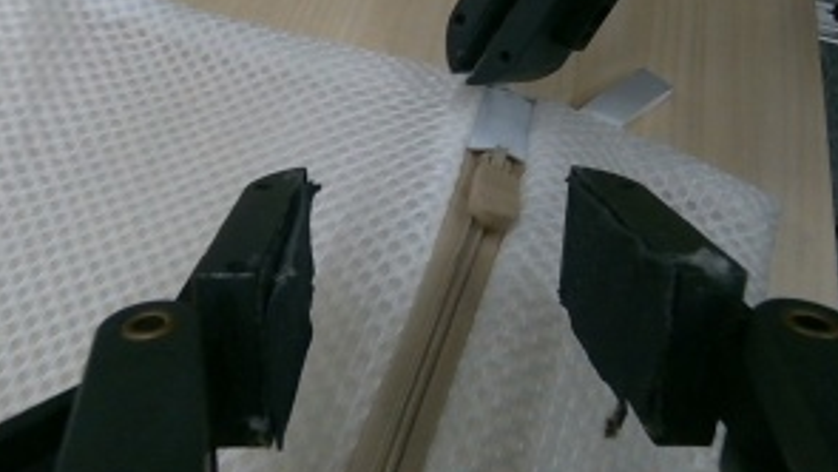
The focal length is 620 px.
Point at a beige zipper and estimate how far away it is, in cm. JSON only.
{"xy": [387, 462], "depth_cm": 12.6}
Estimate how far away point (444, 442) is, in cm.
12.9
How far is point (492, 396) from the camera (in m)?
0.133
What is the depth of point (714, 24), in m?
0.199
